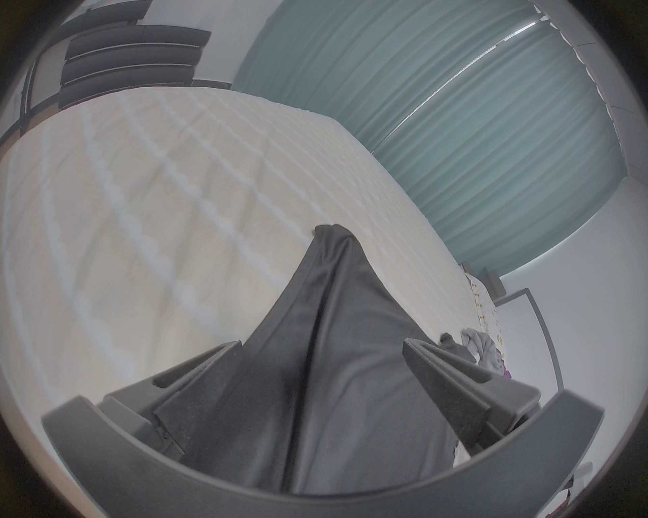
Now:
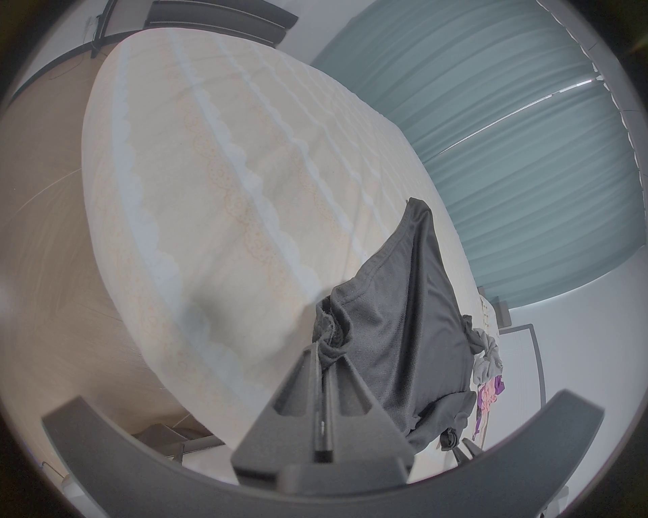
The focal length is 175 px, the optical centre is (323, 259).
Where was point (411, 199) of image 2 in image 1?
[319, 229]
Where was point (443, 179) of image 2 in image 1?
[398, 161]
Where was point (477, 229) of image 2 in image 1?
[447, 205]
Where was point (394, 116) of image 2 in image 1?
[331, 107]
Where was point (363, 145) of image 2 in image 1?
[218, 175]
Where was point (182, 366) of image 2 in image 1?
out of view
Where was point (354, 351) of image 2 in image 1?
out of view
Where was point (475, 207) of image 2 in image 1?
[440, 183]
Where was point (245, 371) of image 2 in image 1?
out of view
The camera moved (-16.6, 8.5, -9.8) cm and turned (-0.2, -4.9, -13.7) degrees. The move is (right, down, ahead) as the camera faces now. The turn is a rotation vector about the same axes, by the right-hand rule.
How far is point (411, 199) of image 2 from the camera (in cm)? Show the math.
In image 1: (319, 229)
Lens distortion: too large to triangulate
Depth by eye ~ 33.8 cm
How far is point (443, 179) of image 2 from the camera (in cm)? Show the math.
In image 1: (398, 161)
Lens distortion: too large to triangulate
Depth by eye ~ 121.3 cm
